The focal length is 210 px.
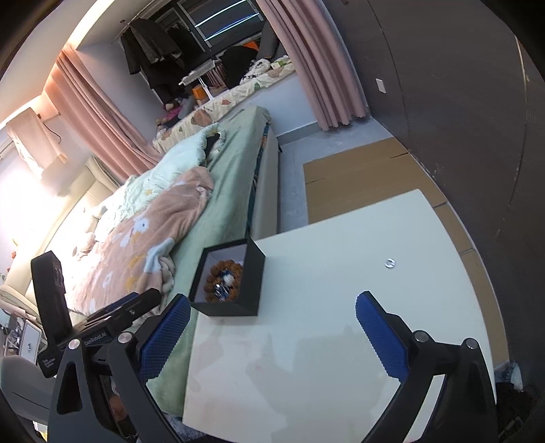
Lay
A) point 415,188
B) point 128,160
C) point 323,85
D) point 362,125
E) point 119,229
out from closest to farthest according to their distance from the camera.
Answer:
point 415,188, point 119,229, point 323,85, point 362,125, point 128,160

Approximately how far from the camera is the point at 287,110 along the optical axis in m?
1.546

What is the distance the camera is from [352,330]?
0.237m

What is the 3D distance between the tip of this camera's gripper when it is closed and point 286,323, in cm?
18.6

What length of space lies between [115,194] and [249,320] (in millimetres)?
1709

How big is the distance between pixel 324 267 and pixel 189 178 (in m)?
0.614

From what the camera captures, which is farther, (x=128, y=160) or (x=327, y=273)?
(x=128, y=160)

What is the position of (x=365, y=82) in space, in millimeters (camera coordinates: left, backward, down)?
(-699, -1154, -1129)

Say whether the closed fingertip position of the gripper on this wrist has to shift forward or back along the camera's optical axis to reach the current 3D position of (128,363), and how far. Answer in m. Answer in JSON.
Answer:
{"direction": "back", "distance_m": 0.080}

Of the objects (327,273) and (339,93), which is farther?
(339,93)

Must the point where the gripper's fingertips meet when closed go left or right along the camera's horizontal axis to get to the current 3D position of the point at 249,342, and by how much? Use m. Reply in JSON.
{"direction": "left", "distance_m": 0.036}

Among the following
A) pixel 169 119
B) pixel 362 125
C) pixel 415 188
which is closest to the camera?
pixel 415 188

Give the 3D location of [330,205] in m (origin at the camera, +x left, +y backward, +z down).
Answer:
(-0.302, -1.050, -0.146)

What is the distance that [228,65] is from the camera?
145.7 cm

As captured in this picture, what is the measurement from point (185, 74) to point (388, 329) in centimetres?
286.7

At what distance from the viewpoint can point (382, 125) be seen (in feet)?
4.251

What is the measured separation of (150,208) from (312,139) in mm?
1441

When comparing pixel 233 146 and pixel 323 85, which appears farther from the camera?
pixel 323 85

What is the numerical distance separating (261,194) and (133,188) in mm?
920

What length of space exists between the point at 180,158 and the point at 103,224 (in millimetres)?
876

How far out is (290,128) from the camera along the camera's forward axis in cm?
167.5

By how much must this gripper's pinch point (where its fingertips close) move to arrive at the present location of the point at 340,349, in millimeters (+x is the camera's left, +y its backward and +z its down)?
(-85, -99, 110)

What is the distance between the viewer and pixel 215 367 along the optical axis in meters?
0.282

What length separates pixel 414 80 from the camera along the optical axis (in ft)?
1.813

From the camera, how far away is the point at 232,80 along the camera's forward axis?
4.967ft

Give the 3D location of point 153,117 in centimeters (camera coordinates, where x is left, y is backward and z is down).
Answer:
(142.7, -193.3, -139.4)

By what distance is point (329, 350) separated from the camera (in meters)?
0.233
